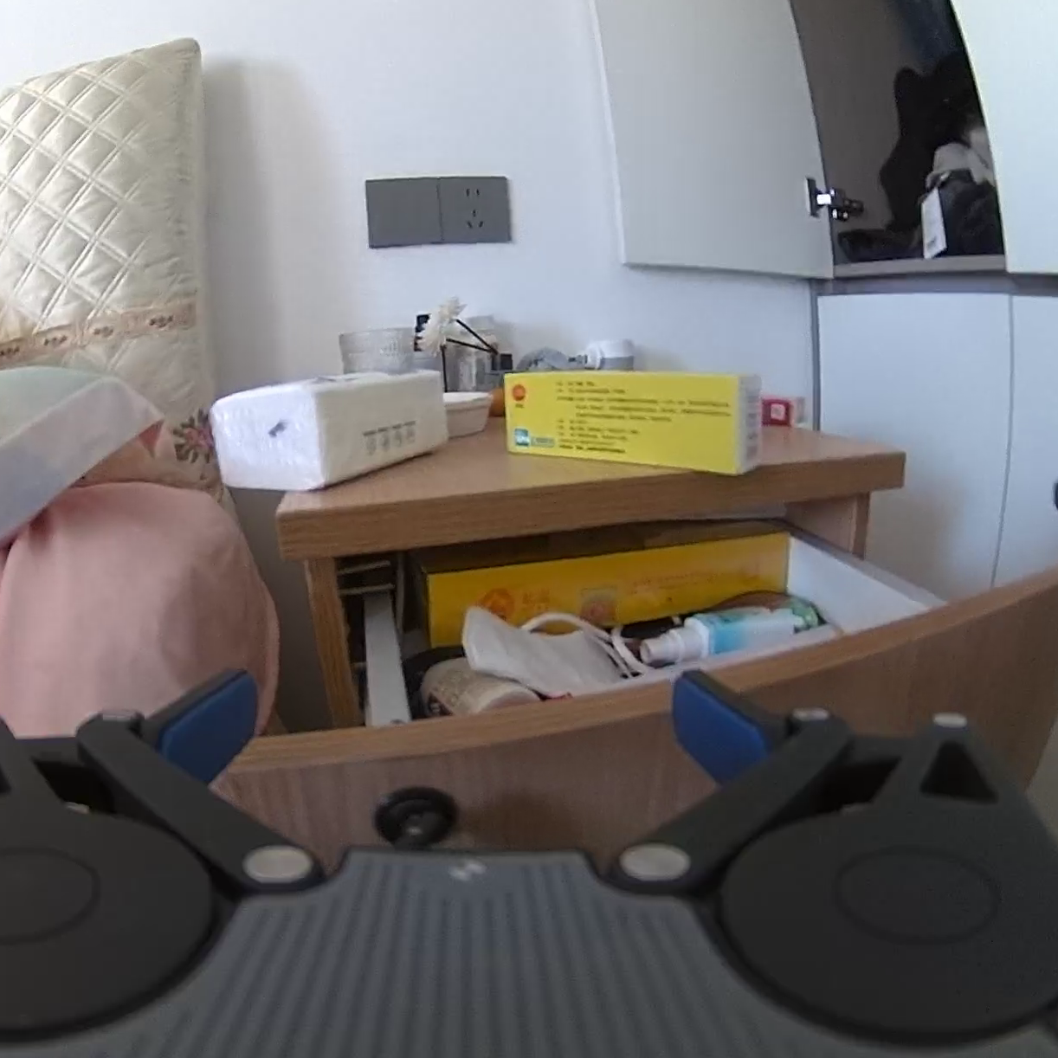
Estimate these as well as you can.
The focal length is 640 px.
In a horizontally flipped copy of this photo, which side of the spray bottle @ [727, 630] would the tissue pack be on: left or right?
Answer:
Right
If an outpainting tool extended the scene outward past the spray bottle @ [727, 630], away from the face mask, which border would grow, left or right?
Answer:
Right
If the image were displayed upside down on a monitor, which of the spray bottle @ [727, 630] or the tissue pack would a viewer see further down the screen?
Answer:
The tissue pack
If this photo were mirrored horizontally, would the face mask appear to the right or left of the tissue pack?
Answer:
Left
